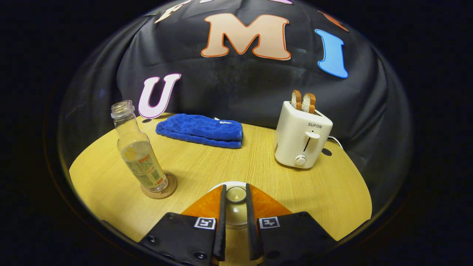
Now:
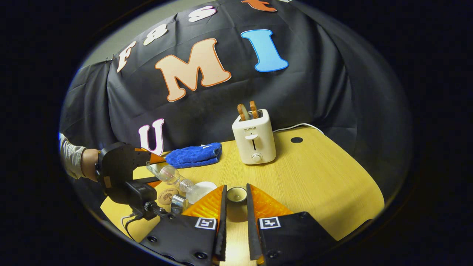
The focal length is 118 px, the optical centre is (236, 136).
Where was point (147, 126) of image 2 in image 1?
[157, 78]
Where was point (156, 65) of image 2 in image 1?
[206, 18]
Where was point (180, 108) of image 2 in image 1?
[210, 68]
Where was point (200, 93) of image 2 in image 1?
[244, 60]
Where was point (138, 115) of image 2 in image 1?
[153, 65]
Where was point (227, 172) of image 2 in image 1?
[254, 167]
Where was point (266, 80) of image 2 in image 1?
[322, 80]
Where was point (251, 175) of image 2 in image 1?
[286, 179]
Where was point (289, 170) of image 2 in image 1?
[323, 183]
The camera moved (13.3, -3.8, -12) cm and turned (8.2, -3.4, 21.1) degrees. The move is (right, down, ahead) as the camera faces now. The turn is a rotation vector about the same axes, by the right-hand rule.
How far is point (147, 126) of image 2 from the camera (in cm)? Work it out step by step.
Same point in image 1: (157, 78)
Lens distortion: too large to triangulate
Estimated depth ≈ 65.9 cm
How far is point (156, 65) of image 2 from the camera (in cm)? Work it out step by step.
Same point in image 1: (206, 18)
Lens distortion: too large to triangulate
Estimated depth ≈ 46.5 cm
